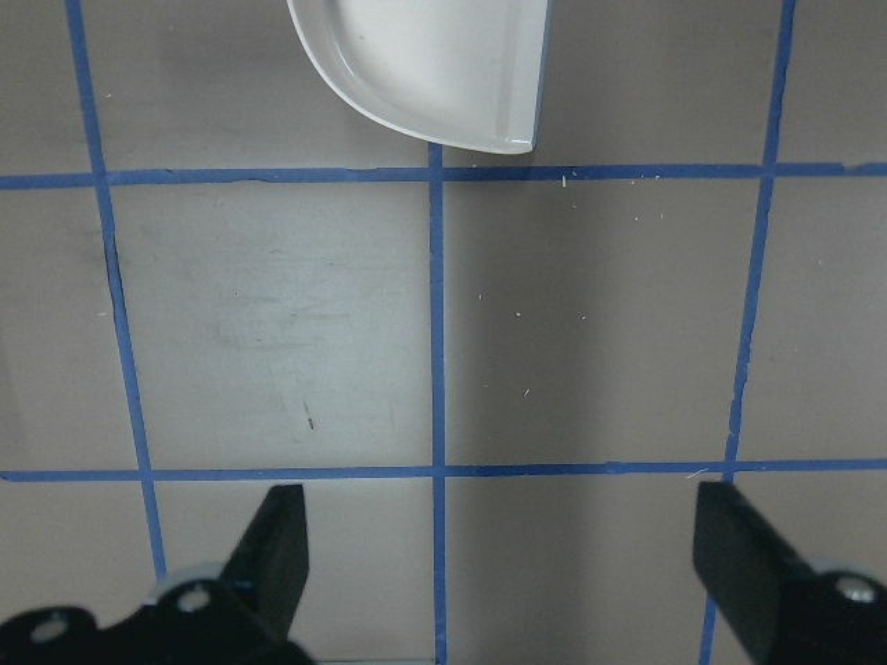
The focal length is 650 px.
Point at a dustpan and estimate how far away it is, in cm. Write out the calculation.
Pixel: (445, 72)
Endpoints: (322, 76), (541, 76)
Span in the image = 541 - 322 = 219 px
Physical span ~ 14.8 cm
Depth = focal length * physical span / span in the image = 650 * 14.8 / 219 = 43.9 cm
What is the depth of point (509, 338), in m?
0.504
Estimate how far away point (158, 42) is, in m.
0.440
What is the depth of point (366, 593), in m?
0.571
